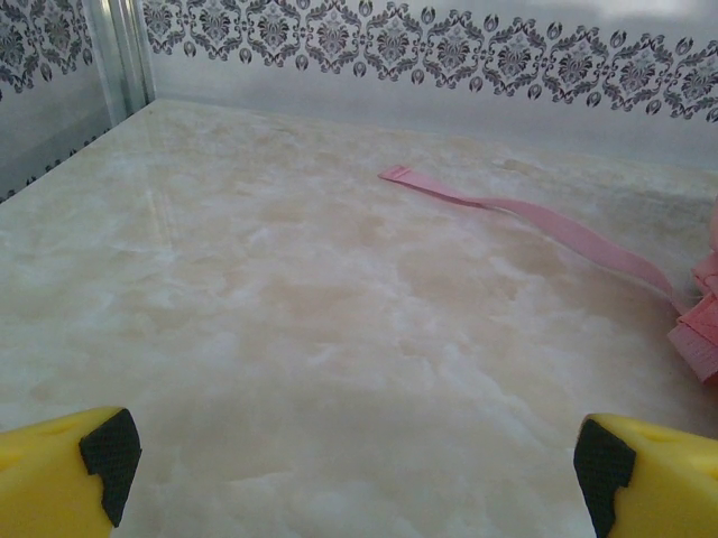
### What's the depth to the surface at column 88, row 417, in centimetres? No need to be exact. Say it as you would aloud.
Eight centimetres

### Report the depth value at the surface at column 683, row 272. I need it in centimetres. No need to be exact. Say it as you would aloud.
Twenty-nine centimetres

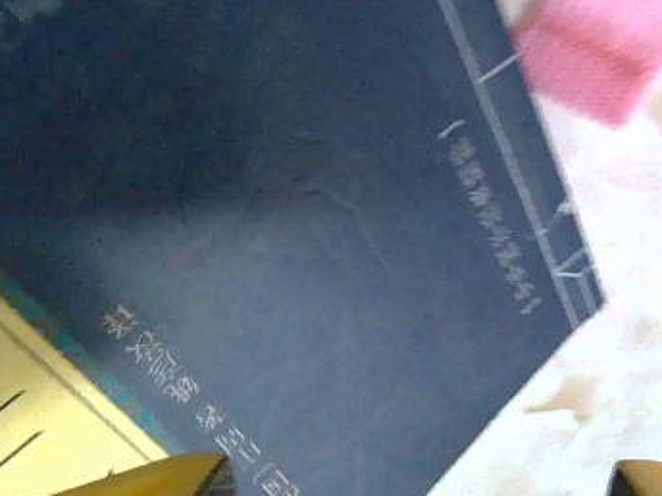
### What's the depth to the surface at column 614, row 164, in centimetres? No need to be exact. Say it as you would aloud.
Seventeen centimetres

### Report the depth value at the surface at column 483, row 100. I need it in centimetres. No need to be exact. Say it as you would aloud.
Thirteen centimetres

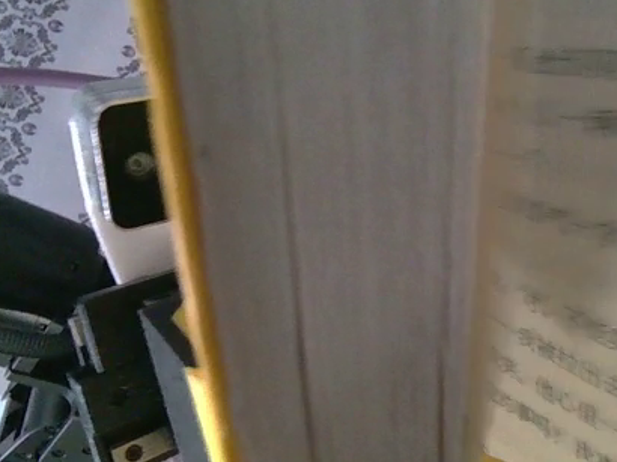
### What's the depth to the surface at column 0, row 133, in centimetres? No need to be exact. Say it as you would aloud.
Sixty-nine centimetres

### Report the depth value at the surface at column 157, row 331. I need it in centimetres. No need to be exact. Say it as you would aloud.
Seventeen centimetres

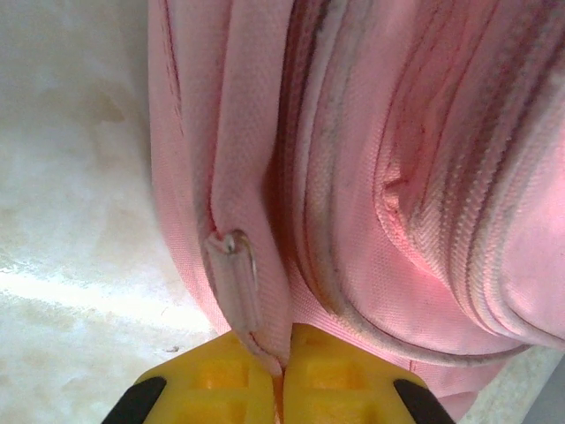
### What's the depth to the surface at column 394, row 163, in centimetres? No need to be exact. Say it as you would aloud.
Nine centimetres

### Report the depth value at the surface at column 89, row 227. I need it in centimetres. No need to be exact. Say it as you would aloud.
Thirteen centimetres

